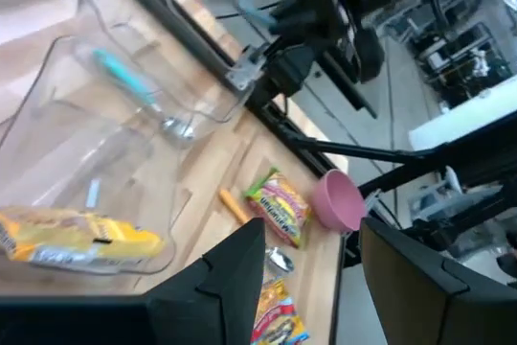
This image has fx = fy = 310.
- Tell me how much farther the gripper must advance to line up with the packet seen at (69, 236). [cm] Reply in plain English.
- The remaining forward travel before the fingers are even with the packet seen at (69, 236) is 12 cm.
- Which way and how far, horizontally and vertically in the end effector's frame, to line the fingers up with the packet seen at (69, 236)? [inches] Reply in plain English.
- Aligning the claw with the packet seen at (69, 236) in the gripper frame takes 7 in left and 3 in down.
